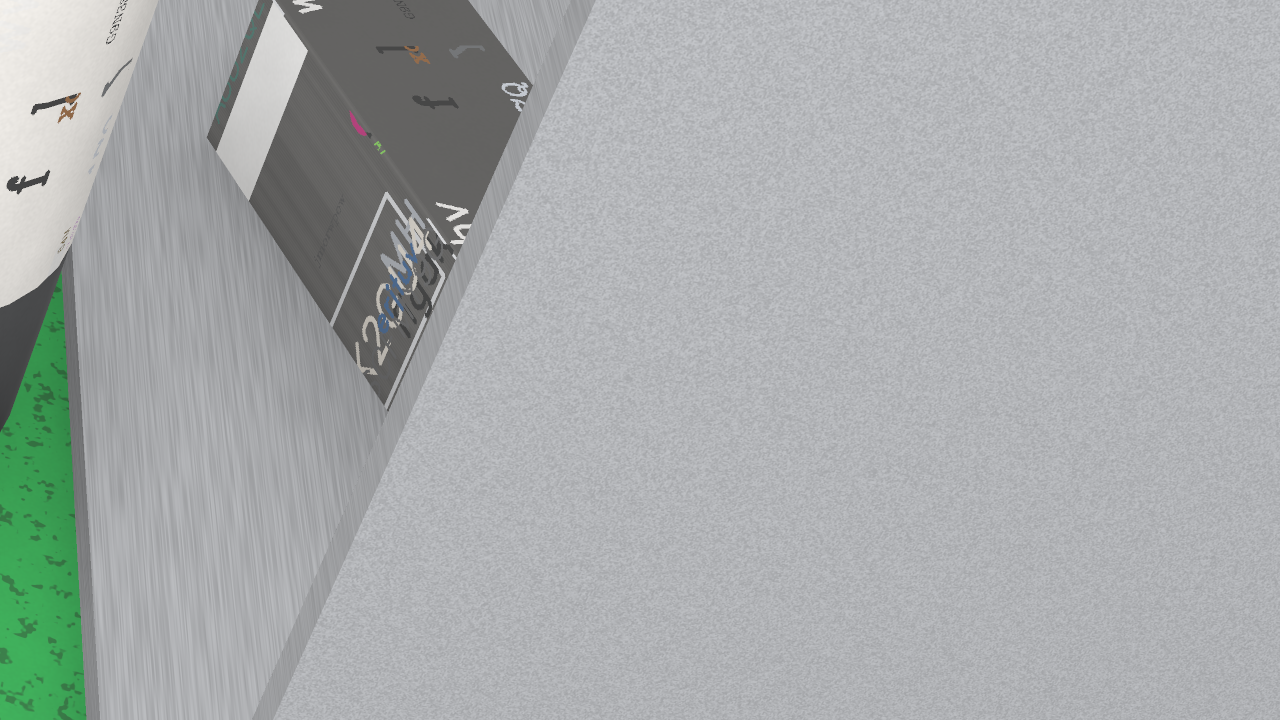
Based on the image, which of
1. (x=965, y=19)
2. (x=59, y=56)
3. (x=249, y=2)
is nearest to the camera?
(x=965, y=19)

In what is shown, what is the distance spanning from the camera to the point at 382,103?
626mm

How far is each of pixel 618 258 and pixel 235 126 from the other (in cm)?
27.1

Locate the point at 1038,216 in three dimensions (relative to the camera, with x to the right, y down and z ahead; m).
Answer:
(0.048, -0.017, 0.404)

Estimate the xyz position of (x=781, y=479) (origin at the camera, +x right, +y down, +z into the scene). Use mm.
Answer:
(18, 15, 426)

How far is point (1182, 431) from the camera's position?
43.2 cm

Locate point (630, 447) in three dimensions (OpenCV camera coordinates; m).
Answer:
(-0.001, 0.011, 0.418)

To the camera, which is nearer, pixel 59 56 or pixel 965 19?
pixel 965 19

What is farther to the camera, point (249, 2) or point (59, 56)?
point (249, 2)

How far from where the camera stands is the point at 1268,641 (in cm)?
46.1

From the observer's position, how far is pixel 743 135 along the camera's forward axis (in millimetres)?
388

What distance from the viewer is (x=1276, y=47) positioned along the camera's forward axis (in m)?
0.393

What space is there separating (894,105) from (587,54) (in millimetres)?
38

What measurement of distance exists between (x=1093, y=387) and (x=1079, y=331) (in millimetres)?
10

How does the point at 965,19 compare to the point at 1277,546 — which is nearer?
the point at 965,19

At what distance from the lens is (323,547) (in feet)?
1.915

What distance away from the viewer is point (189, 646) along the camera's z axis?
1.810ft

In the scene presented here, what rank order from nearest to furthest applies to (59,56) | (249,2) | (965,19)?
(965,19), (59,56), (249,2)

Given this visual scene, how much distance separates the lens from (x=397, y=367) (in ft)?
2.018

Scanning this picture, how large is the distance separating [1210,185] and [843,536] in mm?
68

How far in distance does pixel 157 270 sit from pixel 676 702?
0.691ft

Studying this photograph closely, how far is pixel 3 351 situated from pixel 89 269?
2.44 inches

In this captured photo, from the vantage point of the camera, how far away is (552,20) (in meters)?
0.752
